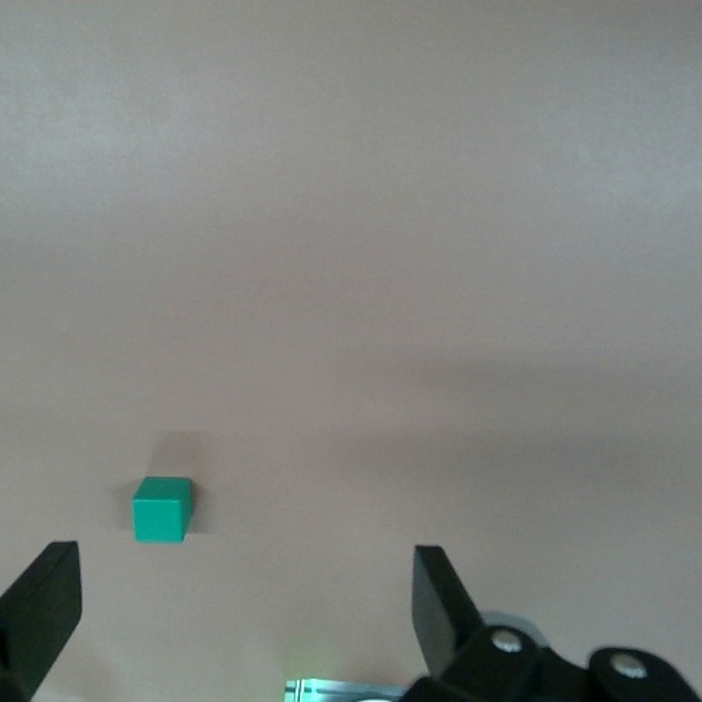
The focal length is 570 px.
The green cube lies at roughly 22.2 inches from the camera.
Relative to the jaws, the side-to-side position of the green cube is 4.5 inches to the left.
